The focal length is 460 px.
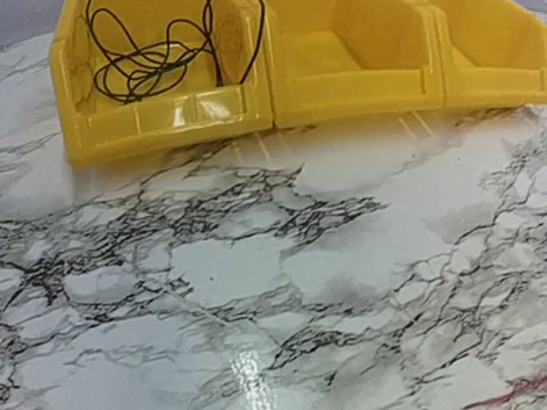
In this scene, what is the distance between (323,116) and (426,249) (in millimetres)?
101

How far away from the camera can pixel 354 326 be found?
0.208 metres

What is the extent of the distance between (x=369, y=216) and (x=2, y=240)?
8.47 inches

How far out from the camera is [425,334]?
205 millimetres

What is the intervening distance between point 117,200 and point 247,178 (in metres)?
0.078

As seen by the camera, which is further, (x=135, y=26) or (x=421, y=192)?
(x=135, y=26)

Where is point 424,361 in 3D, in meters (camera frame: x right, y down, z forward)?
(0.070, 0.072, 0.196)

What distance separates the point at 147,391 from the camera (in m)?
0.183

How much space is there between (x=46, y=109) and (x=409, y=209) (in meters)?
0.276

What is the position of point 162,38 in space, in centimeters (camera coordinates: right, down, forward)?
(-9.7, -14.5, 37.4)

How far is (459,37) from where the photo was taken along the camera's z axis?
16.29 inches

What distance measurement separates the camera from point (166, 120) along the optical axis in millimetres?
251

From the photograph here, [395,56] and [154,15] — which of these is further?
[154,15]

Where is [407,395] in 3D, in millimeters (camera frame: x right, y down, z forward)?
(59, 84, 184)

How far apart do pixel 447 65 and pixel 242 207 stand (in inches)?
6.68

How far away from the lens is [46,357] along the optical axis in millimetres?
190

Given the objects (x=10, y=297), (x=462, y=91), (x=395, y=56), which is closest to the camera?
(x=10, y=297)

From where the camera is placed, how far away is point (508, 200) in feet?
0.899

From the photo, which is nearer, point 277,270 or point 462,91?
point 277,270

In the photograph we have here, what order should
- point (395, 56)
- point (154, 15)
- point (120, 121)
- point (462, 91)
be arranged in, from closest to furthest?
point (120, 121), point (462, 91), point (395, 56), point (154, 15)

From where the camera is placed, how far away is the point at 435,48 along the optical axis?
0.940 ft

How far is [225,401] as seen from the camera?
181 mm

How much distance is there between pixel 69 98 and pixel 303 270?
6.25 inches
